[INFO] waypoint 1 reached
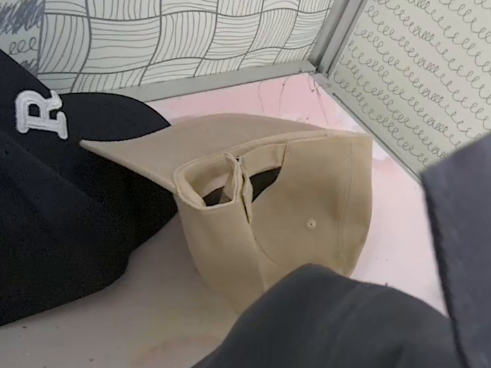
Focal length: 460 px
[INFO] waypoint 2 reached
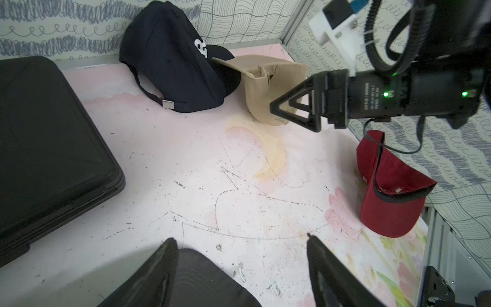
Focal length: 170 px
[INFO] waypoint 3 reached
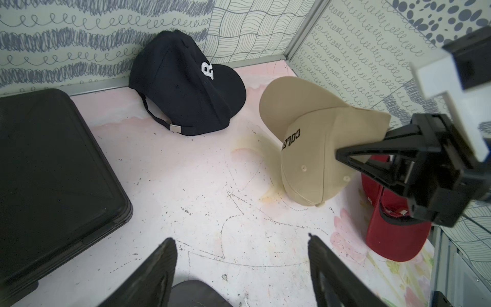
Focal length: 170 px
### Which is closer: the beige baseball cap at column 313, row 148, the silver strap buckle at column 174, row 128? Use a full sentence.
Between the silver strap buckle at column 174, row 128 and the beige baseball cap at column 313, row 148, the nearer to the camera turns out to be the beige baseball cap.

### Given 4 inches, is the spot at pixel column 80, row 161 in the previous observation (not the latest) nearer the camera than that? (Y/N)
N

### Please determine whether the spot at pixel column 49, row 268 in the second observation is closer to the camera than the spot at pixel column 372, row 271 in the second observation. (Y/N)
Y

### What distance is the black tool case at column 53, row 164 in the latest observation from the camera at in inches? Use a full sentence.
In camera coordinates, the black tool case at column 53, row 164 in the latest observation has a depth of 7.4 inches.

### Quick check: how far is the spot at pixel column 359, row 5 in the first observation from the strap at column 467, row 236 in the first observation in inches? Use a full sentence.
The real-world distance between the spot at pixel column 359, row 5 in the first observation and the strap at column 467, row 236 in the first observation is approximately 26.8 inches.

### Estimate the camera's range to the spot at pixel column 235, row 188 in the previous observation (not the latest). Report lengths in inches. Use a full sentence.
In camera coordinates, the spot at pixel column 235, row 188 in the previous observation (not the latest) has a depth of 12.3 inches.

